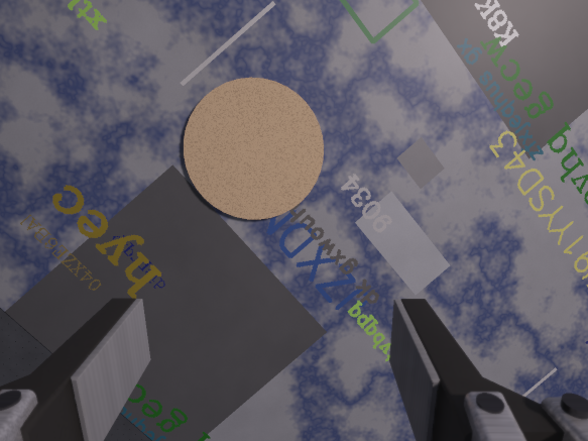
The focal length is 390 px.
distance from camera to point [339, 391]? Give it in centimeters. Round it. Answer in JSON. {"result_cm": 30}
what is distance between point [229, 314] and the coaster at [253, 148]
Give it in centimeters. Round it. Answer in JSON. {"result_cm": 12}
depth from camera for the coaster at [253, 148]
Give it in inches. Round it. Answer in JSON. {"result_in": 10}
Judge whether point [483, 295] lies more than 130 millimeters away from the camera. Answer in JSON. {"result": true}
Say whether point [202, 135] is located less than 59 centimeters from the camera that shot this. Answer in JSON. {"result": true}
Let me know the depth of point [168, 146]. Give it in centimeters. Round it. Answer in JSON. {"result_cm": 26}
